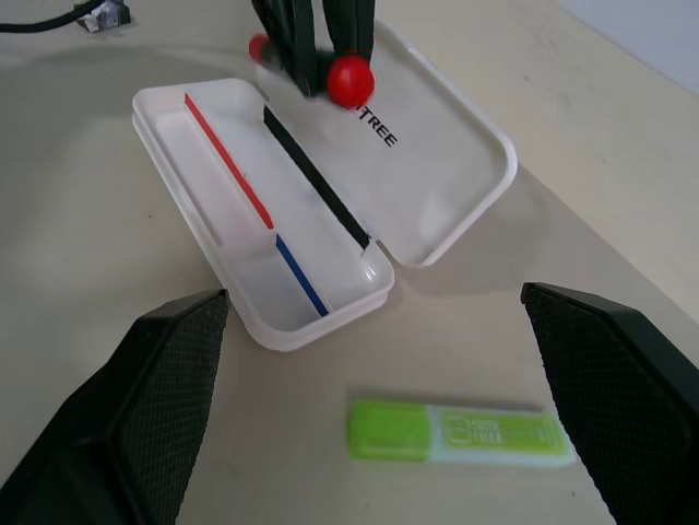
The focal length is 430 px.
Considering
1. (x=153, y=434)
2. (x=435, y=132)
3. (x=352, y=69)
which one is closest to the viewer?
(x=153, y=434)

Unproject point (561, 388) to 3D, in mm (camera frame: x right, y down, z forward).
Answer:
(43, 25, 84)

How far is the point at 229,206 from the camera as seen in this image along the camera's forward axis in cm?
27.1

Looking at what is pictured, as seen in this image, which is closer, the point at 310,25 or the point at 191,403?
the point at 191,403

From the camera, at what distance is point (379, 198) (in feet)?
0.880

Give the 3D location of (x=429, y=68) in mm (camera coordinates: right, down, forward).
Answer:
(48, -107, 238)

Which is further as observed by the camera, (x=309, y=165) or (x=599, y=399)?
(x=309, y=165)

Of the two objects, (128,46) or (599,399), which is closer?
(599,399)

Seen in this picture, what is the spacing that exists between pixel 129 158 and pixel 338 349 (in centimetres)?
18.1

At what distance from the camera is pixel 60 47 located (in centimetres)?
31.9

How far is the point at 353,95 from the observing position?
0.175 metres

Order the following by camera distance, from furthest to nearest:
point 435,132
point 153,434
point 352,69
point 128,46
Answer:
point 128,46
point 435,132
point 352,69
point 153,434

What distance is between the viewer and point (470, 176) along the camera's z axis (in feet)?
0.759

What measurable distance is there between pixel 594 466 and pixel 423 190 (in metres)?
0.192

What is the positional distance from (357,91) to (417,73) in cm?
8.7

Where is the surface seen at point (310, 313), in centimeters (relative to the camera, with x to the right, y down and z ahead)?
(-1.8, 2.9, 23.9)

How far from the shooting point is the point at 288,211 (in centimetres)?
27.9

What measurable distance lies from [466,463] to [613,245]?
256mm

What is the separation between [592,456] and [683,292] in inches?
14.00

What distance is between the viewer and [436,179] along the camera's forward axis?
0.244 metres

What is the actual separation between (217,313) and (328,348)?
0.483 feet

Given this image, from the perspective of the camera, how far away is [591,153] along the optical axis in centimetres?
44.0

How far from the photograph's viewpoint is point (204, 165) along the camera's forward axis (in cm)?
28.6
